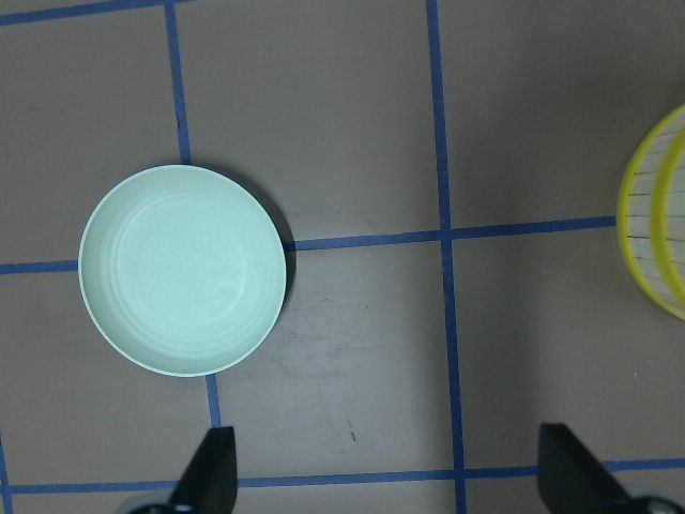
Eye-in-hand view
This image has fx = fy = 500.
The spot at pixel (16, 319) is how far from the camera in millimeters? 506
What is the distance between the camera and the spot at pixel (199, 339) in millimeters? 489
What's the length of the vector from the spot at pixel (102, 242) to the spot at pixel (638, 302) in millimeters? 511
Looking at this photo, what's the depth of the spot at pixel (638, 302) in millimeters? 461
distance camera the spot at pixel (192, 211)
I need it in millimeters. 477
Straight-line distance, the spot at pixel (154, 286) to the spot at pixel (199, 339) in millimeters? 69
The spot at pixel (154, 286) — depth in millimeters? 487
